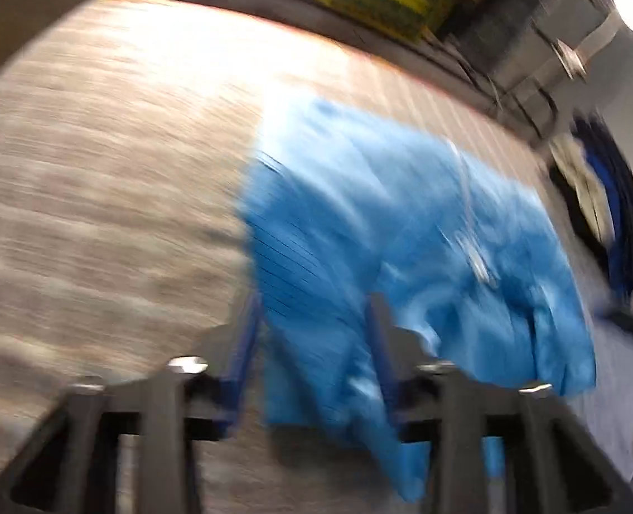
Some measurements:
Which is the closer of the two, the spot at pixel (375, 31) or the blue garment at (397, 251)? Answer in a sentence.
The blue garment at (397, 251) is nearer the lens.
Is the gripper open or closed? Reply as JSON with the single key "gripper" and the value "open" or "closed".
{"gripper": "open"}
Now find how far the spot at (85, 195) is from the blue garment at (397, 251). [cm] Answer in a sentence.
It's about 19.3 cm.
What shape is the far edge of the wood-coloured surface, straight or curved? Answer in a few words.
Curved, like an arc
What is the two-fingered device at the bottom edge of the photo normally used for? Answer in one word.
Grasping
Depth of the spot at (85, 195) from the viewer? [cm] Tell me briefly.
Maybe 17.1 cm.
